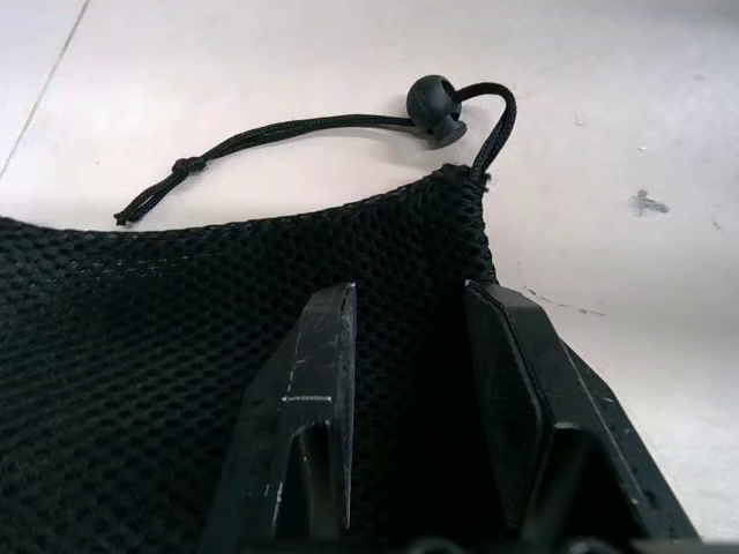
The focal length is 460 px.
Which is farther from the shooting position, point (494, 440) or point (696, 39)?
point (696, 39)

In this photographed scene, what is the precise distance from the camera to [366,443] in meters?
0.084

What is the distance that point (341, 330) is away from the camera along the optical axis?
0.231ft

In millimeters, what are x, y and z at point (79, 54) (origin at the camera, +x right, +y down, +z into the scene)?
(-116, -90, 178)

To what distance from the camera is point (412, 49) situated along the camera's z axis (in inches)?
5.58

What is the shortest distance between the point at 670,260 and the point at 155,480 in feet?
0.392

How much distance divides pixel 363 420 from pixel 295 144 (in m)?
0.089

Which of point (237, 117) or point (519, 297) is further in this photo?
point (237, 117)

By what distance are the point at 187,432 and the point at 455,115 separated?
10.4cm

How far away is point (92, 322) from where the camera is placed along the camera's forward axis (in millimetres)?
103

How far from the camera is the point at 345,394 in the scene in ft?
0.217

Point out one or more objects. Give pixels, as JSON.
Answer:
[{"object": "black mesh pouch", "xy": [174, 345]}]

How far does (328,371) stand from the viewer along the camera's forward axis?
0.063m

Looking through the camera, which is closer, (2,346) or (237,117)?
(2,346)

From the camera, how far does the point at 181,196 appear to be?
14.1 centimetres

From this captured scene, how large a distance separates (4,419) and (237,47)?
132 millimetres

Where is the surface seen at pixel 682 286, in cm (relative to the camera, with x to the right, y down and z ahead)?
(7.2, 0.2, 10.3)

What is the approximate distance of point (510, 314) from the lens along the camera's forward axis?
0.070m
